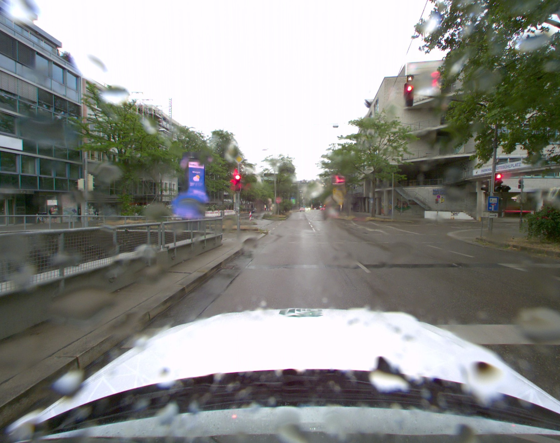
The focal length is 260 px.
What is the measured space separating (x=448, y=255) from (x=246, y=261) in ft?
21.2

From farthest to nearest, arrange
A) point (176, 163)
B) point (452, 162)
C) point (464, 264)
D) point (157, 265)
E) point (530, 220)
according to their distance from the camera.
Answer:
point (452, 162), point (176, 163), point (530, 220), point (464, 264), point (157, 265)

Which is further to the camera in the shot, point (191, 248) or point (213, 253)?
point (213, 253)

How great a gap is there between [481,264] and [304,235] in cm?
977

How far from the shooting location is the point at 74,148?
25.9 metres

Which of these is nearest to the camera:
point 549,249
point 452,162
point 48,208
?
point 549,249

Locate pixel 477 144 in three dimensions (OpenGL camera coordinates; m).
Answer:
(11.11, 4.28, -13.88)

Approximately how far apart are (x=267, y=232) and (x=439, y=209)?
2901 centimetres

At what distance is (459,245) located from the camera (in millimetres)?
10790

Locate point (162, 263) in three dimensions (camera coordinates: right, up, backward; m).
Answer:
(-2.66, -0.94, -6.28)

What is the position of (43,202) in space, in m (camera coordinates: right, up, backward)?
(-23.49, 1.92, -27.92)

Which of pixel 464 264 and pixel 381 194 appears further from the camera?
pixel 381 194

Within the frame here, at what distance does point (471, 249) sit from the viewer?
961 cm

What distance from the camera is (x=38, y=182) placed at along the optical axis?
25.2 metres

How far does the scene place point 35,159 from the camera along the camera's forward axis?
24828mm

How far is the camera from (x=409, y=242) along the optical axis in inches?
462

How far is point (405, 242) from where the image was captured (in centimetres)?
1171

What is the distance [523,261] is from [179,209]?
47087 mm

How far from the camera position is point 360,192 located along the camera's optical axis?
217ft

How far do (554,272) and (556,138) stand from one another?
1216 cm

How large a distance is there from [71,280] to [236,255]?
5.42 meters

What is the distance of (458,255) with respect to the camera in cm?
837

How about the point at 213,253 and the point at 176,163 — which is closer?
the point at 213,253
